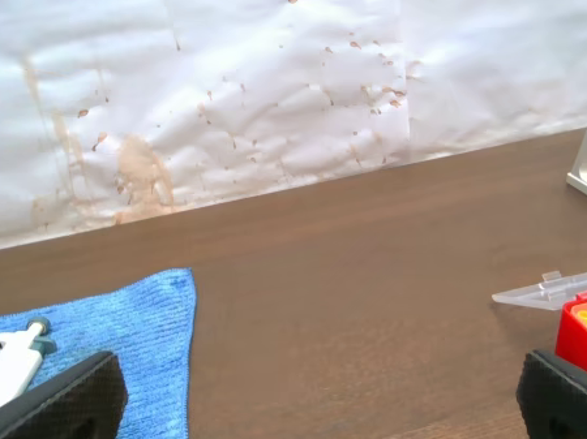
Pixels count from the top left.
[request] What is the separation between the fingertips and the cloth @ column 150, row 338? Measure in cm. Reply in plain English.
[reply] The straight-line distance between the gripper tips and the cloth @ column 150, row 338 is 31.8 centimetres.
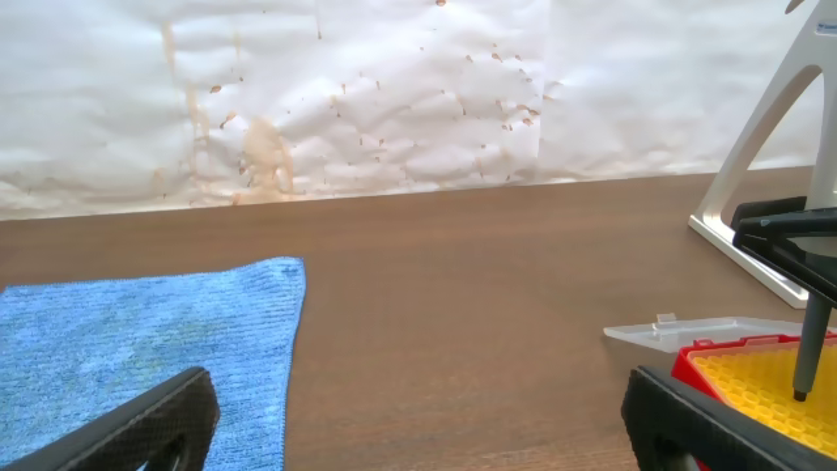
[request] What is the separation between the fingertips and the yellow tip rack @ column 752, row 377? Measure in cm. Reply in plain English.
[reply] The straight-line distance between the gripper tips and the yellow tip rack @ column 752, row 377 is 25.1 centimetres.
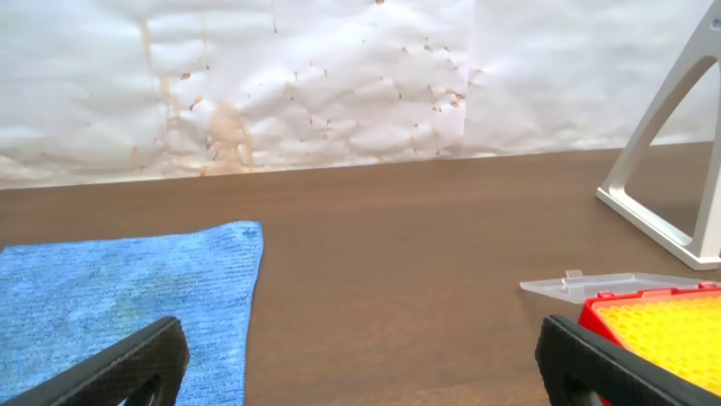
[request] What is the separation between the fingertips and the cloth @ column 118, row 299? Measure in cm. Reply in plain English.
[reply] The straight-line distance between the gripper tips and the cloth @ column 118, row 299 is 34.4 centimetres.
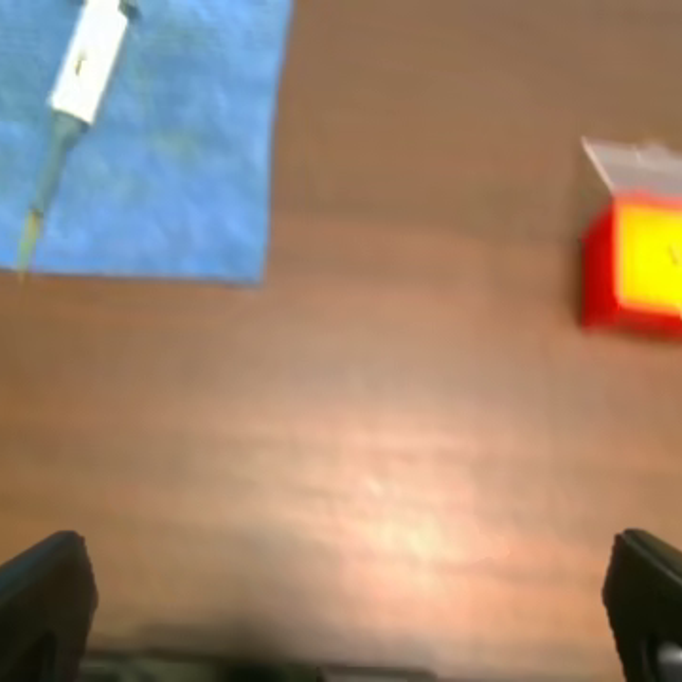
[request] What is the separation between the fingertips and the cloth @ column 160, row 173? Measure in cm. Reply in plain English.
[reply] The straight-line distance between the gripper tips and the cloth @ column 160, row 173 is 42.9 centimetres.
